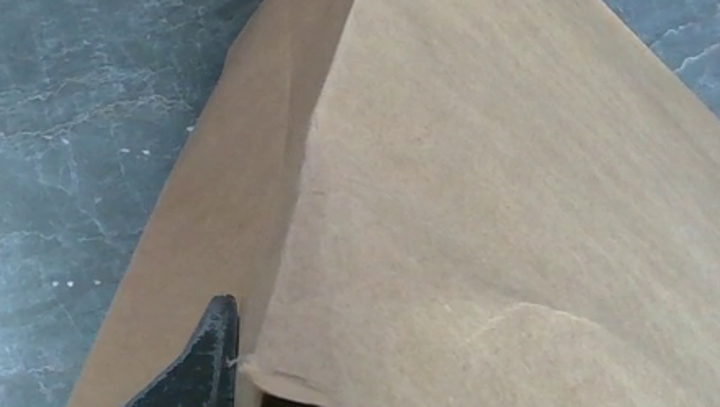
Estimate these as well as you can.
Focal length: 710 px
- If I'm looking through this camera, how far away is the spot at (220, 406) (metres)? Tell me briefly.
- From where the picture was taken, the spot at (220, 406) is about 0.088 metres away.
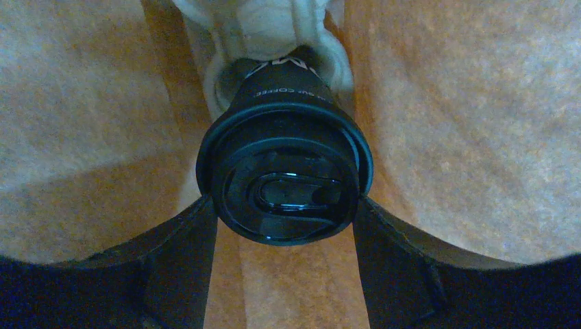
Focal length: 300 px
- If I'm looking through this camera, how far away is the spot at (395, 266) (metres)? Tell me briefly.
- From where the picture was taken, the spot at (395, 266) is about 0.085 metres away.
